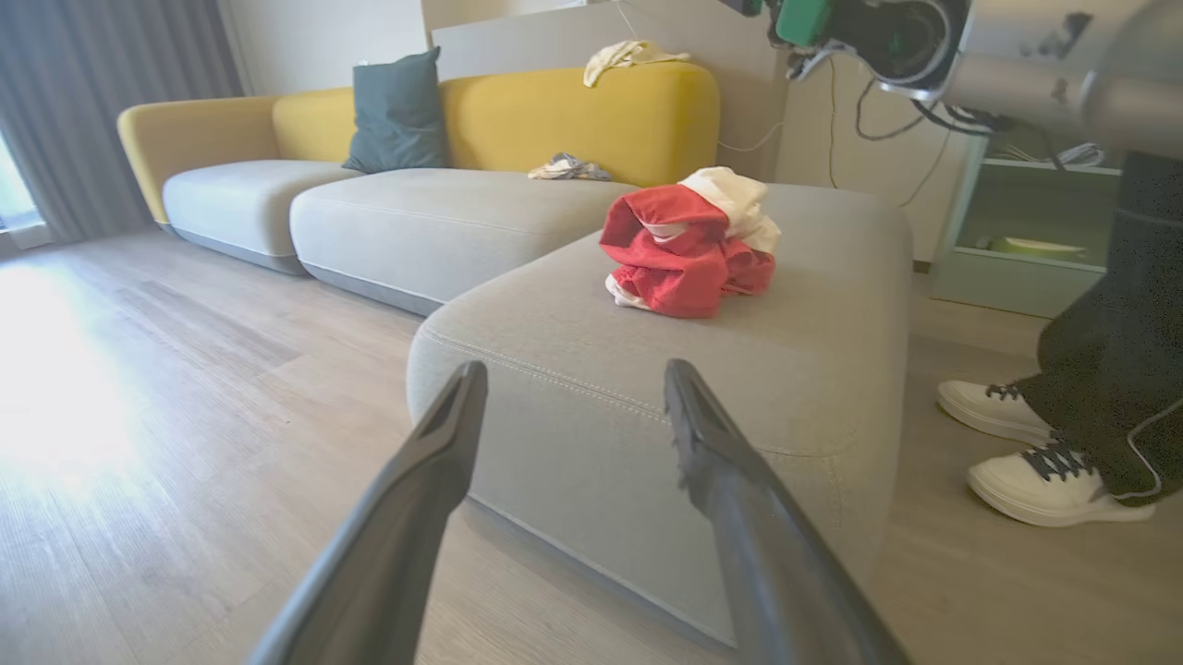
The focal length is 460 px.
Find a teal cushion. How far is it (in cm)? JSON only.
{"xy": [398, 112], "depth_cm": 161.0}
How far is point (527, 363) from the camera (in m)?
0.490
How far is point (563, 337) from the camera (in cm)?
50.4
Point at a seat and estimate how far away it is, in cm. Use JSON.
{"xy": [813, 305], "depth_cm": 52.5}
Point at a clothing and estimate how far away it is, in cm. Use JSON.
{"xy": [684, 249], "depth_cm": 50.0}
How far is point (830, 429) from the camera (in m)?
0.379
